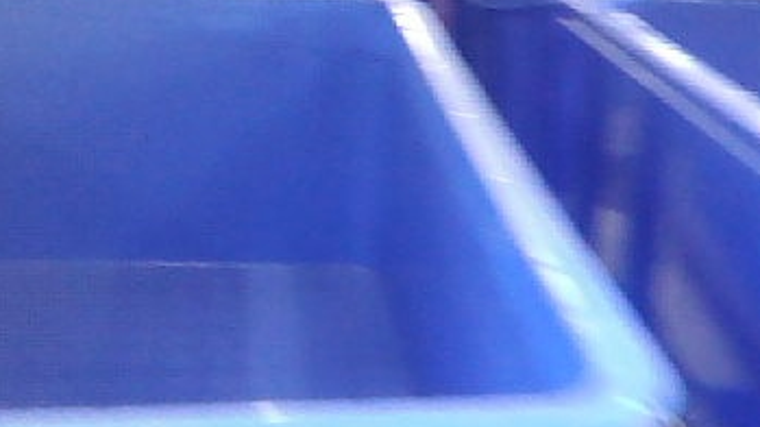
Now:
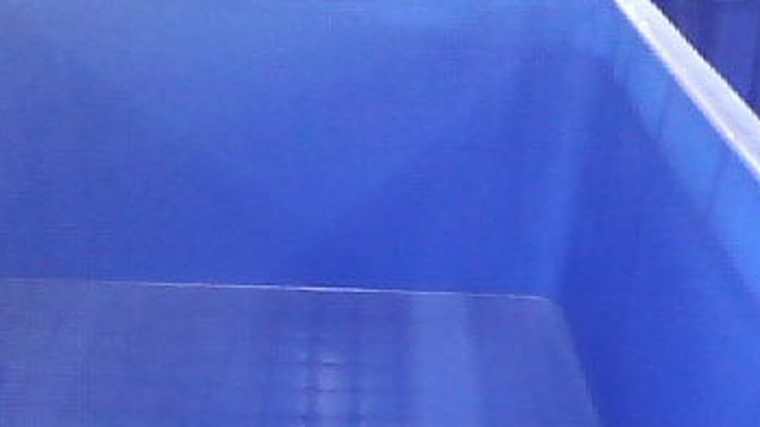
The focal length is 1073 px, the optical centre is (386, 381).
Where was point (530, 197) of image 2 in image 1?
[341, 179]
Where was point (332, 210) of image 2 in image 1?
[169, 194]
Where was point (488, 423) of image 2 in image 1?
[306, 368]
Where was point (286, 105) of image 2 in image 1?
[122, 102]
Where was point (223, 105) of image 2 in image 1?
[65, 103]
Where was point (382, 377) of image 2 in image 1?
[216, 336]
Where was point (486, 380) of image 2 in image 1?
[307, 334]
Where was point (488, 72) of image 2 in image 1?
[297, 72]
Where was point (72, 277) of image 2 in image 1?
out of view
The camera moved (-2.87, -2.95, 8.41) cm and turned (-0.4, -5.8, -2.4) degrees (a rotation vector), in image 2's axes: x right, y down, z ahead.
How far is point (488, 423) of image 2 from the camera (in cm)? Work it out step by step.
In image 1: (306, 368)
Lens distortion: small
Corrected for the turn = (306, 368) rotated by (0.4, 5.8, 2.4) degrees = (416, 359)
Shift in x = 416 - 488 = -72 px
Pixels from centre = 416 - 386 = 30 px
Depth = (focal length × move right - pixels from centre × move ahead) / shift = (1073 × (-2.87) - 30 × 8.41) / (-72) = (-3079.51 - 252.3) / (-72) = -3331.81 / (-72) = 46.3 cm
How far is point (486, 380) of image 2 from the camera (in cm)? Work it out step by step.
In image 1: (307, 334)
Lens distortion: small
Corrected for the turn = (307, 334) rotated by (0.4, 5.8, 2.4) degrees = (418, 326)
Shift in x = 418 - 486 = -68 px
Pixels from centre = 418 - 386 = 32 px
Depth = (focal length × move right - pixels from centre × move ahead) / shift = (1073 × (-2.87) - 32 × 8.41) / (-68) = (-3079.51 - 269.12) / (-68) = -3348.63 / (-68) = 49.2 cm
